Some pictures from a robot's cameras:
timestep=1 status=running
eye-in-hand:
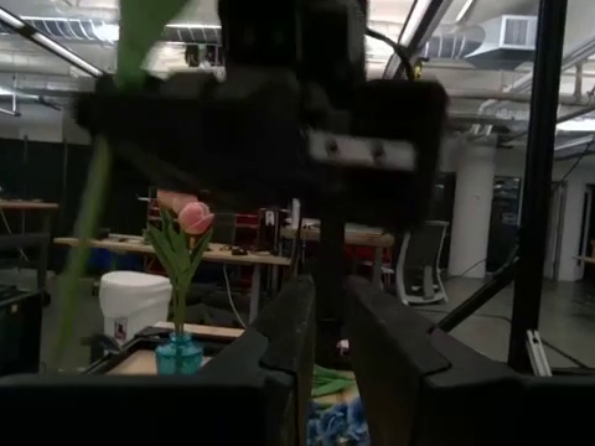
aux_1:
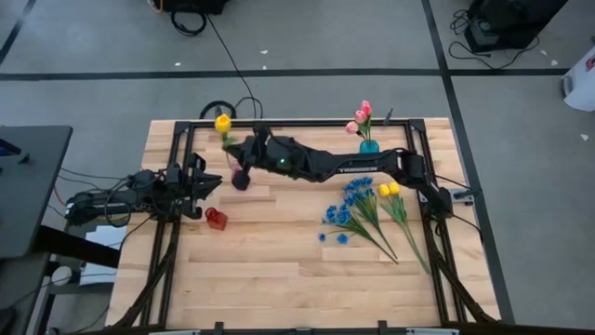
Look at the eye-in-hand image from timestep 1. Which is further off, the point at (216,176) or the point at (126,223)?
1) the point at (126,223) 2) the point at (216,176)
1
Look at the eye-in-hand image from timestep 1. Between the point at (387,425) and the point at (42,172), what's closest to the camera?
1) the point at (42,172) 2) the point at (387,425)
2
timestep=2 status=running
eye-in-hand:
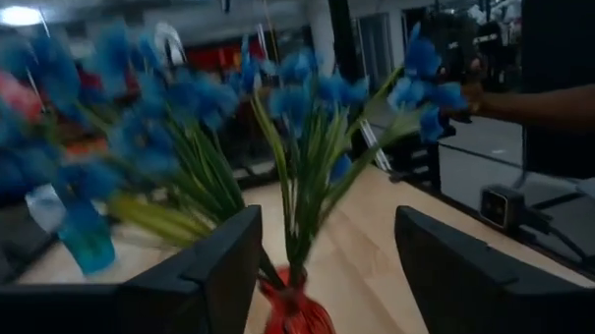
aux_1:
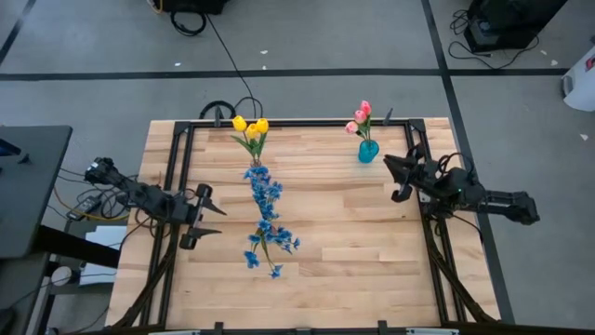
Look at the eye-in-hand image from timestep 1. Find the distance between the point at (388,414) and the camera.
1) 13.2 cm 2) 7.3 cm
2
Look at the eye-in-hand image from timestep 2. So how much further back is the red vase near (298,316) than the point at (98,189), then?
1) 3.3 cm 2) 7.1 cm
2
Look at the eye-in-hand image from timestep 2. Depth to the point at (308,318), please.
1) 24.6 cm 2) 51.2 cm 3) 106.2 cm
1
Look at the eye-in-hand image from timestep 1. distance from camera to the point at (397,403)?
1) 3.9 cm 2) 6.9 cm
2
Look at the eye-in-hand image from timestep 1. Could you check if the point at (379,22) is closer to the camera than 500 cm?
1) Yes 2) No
1
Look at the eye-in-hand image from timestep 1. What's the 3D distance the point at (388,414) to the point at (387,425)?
0.3 cm.
